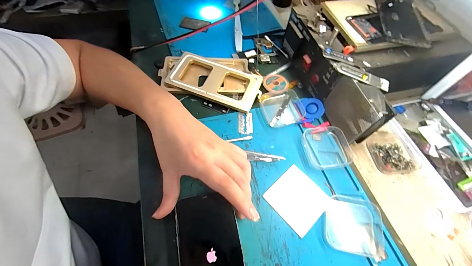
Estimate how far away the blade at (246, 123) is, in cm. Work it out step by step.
Endpoints: (245, 113), (245, 134)
Real size: about 3.4 cm
Size in pixels = 134 - 113 = 21 px
Focal length: about 210 px
Distance from the camera = focal length * real size / size in pixels = 210 * 3.4 / 21 = 34.0 cm
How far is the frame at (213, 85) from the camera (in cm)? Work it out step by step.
Endpoints: (174, 65), (260, 96)
Real size: about 16.1 cm
Size in pixels = sqrt((260 - 174)^2 + (96 - 65)^2) = 91 px
Distance from the camera = focal length * real size / size in pixels = 210 * 16.1 / 91 = 37.2 cm
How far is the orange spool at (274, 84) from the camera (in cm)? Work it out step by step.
Endpoints: (262, 83), (288, 83)
Real size: about 4.7 cm
Size in pixels = 288 - 262 = 26 px
Distance from the camera = focal length * real size / size in pixels = 210 * 4.7 / 26 = 38.0 cm
